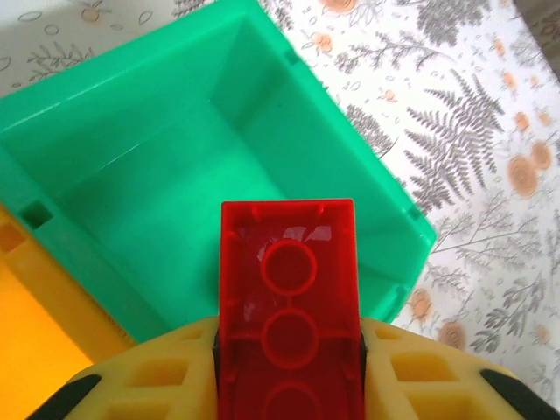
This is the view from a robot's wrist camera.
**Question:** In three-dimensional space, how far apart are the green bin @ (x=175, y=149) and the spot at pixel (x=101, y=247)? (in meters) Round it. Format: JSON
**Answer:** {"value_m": 0.07}

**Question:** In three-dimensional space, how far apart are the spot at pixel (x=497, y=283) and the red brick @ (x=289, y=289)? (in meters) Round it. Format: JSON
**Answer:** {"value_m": 0.27}

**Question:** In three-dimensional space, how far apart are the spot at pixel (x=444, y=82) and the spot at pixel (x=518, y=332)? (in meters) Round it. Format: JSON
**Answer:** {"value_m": 0.22}

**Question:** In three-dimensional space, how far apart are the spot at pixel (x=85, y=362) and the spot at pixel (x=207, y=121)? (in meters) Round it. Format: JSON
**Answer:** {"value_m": 0.14}

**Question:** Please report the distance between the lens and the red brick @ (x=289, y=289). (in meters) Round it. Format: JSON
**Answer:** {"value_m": 0.08}

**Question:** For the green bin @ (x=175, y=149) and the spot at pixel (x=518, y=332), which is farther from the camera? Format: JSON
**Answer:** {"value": "spot at pixel (x=518, y=332)"}

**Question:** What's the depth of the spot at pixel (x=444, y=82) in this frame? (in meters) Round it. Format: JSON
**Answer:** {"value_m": 0.30}

